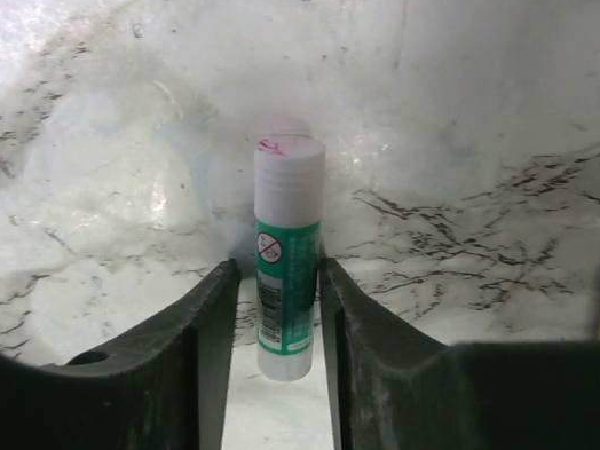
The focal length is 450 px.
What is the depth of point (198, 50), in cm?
12.2
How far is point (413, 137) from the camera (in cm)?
13.9
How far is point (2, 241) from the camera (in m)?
0.140
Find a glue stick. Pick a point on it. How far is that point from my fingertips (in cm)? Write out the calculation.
Where the fingertips would meet: pixel (276, 268), depth ≈ 14.9 cm
Glue stick: pixel (289, 160), depth ≈ 12.3 cm
Forward = object depth - fingertip depth = 12.3 - 14.9 = -2.6 cm
Right of the fingertips ≈ 0.4 cm
Down from the fingertips ≈ -3.3 cm
Distance = sqrt(forward^2 + right^2 + down^2) = sqrt((-2.6)^2 + 0.4^2 + (-3.3)^2) = 4.2 cm
